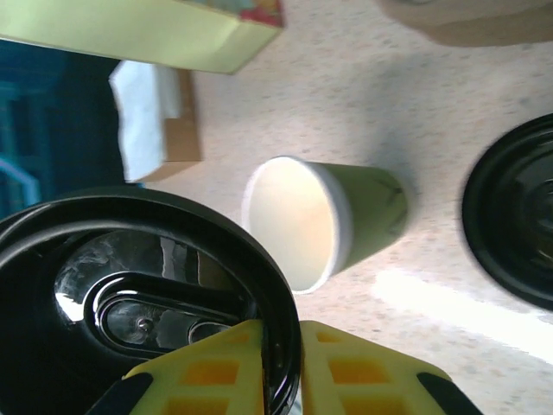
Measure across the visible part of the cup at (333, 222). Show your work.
Physical size ≈ 7.5 cm
Edges: (294, 157), (357, 261)
Apparent size = √((357 - 294)² + (261 - 157)²) = 122 px
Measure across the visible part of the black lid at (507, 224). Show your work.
Physical size ≈ 7.6 cm
Edges: (507, 133), (507, 289)
Apparent size = 289 - 133 = 156 px
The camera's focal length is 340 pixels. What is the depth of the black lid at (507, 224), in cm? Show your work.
Distance from the camera = focal length × physical size / apparent size = 340 × 7.6 / 156 = 16.6 cm
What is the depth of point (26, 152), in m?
0.680
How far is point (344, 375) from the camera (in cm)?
7.1
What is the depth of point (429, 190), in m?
0.251
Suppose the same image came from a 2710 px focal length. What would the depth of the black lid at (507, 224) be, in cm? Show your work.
Distance from the camera = focal length × physical size / apparent size = 2710 × 7.6 / 156 = 132.0 cm
